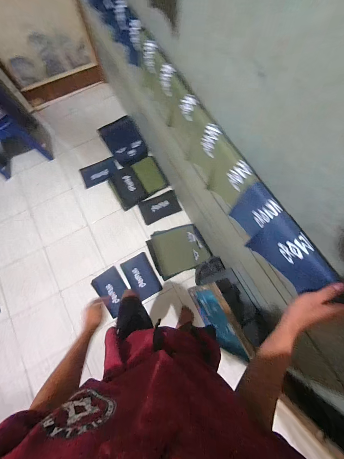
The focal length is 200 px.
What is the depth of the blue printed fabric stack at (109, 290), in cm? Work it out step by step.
Edges: (92, 279), (116, 317)
True size ~ 35.3 cm
Size in pixels = sqrt((116 - 92)**2 + (317 - 279)**2) = 45 px
Distance = focal length * true size / size in pixels = 200 * 35.3 / 45 = 156.9 cm
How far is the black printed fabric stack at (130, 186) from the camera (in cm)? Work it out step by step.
Edges: (116, 171), (137, 204)
True size ~ 34.7 cm
Size in pixels = sqrt((137 - 116)**2 + (204 - 171)**2) = 39 px
Distance = focal length * true size / size in pixels = 200 * 34.7 / 39 = 177.9 cm
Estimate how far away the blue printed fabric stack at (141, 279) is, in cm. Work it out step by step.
Edges: (131, 258), (150, 297)
True size ~ 34.4 cm
Size in pixels = sqrt((150 - 131)**2 + (297 - 258)**2) = 43 px
Distance = focal length * true size / size in pixels = 200 * 34.4 / 43 = 160.0 cm
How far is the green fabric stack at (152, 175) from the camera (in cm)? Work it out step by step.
Edges: (141, 160), (160, 191)
True size ~ 32.1 cm
Size in pixels = sqrt((160 - 141)**2 + (191 - 160)**2) = 36 px
Distance = focal length * true size / size in pixels = 200 * 32.1 / 36 = 178.3 cm
